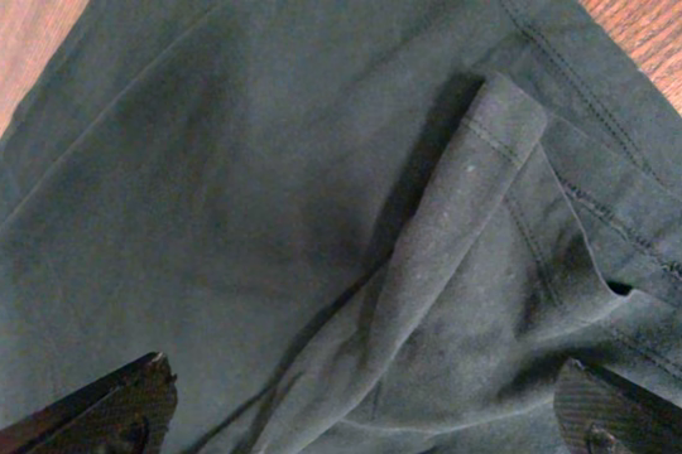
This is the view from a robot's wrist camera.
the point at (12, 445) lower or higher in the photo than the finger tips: lower
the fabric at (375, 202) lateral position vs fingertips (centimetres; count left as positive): -0.5
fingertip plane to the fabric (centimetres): 12.6
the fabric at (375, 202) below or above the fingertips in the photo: above
